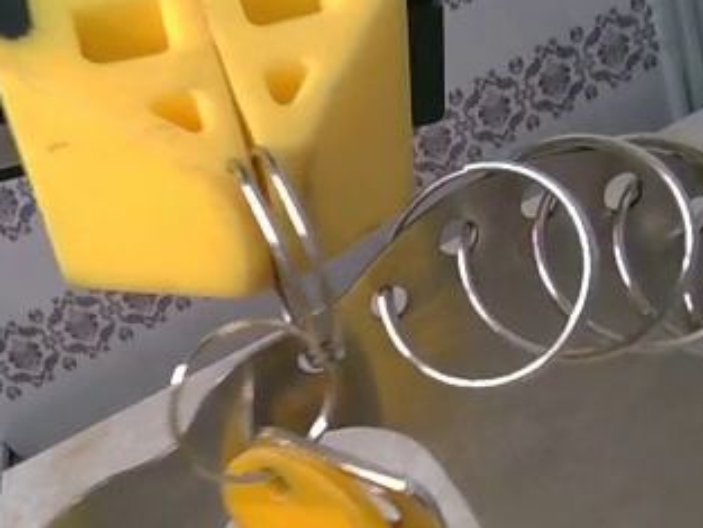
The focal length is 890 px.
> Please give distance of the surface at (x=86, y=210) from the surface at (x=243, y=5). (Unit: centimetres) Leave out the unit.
3.1
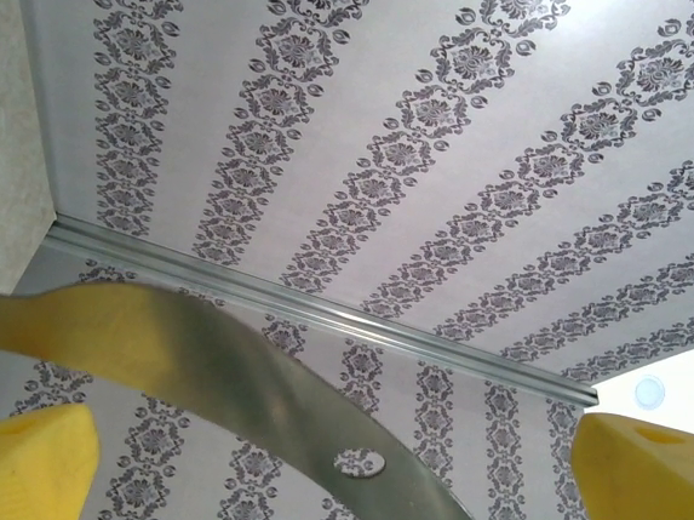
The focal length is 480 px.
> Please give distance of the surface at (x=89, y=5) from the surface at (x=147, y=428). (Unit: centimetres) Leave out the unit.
47.8
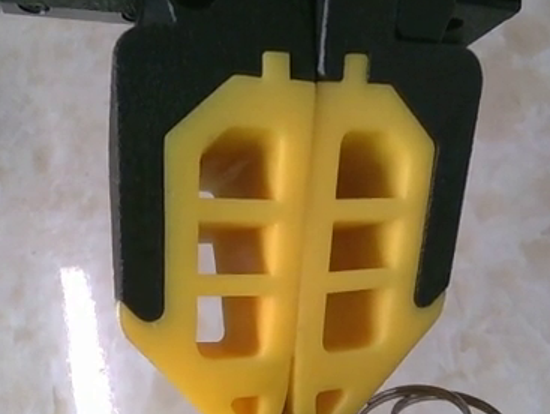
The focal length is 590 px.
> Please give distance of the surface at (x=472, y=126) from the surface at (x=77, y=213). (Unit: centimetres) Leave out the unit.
42.3
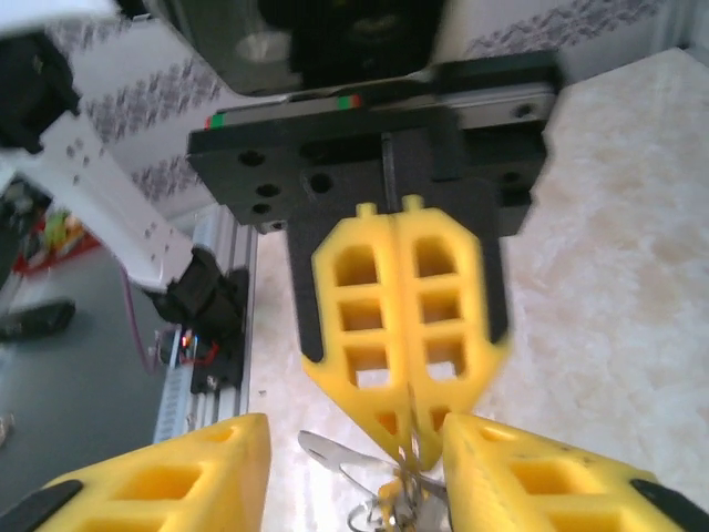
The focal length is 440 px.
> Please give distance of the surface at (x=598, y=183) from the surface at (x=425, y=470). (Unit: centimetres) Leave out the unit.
55.9
